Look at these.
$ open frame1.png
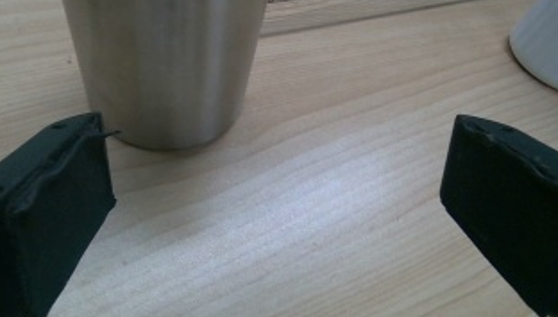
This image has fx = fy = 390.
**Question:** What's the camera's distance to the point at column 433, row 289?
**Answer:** Depth: 7.6 in.

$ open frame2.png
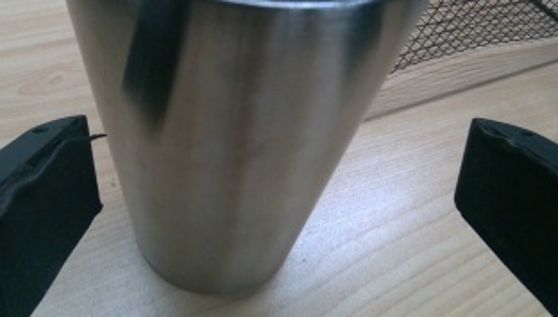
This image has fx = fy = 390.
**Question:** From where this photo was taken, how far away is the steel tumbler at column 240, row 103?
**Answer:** About 3.1 in.

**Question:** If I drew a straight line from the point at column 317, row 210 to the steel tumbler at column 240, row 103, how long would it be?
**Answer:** I'd say 6.1 in.

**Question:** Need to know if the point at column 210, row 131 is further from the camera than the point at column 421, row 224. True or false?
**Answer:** false

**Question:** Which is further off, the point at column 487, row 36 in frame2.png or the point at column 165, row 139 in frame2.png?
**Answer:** The point at column 487, row 36 in frame2.png is further.

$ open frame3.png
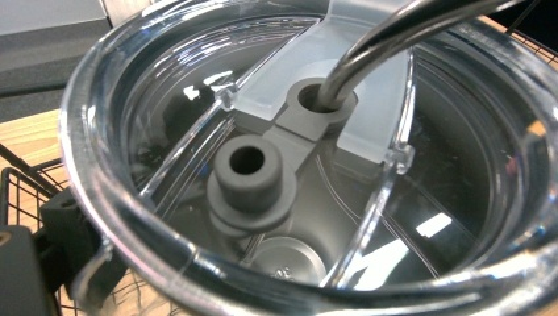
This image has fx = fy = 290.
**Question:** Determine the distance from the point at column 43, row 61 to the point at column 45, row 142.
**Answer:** ~53.1 in

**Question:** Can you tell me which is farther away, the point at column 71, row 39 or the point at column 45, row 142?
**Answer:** The more distant is the point at column 71, row 39.

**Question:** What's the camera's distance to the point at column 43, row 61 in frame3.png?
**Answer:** 48.3 in, roughly.

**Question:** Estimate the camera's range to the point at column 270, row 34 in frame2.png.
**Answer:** Approximately 2.5 in.

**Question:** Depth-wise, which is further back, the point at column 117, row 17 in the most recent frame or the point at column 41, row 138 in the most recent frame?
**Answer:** The point at column 117, row 17 in the most recent frame is further away.

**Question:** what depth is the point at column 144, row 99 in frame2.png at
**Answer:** About 3.3 in.

